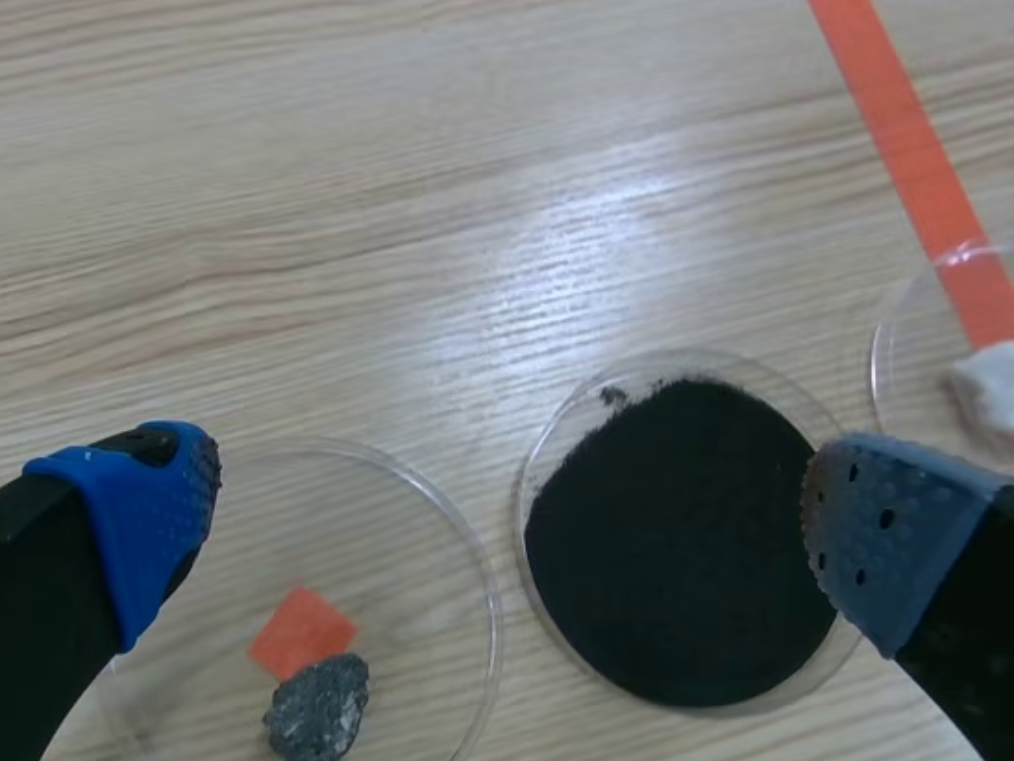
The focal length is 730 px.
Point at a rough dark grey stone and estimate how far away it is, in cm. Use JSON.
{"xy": [317, 708], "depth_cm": 17.1}
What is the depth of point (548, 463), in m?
0.191
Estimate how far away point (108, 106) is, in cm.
21.0
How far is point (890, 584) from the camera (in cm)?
9.1
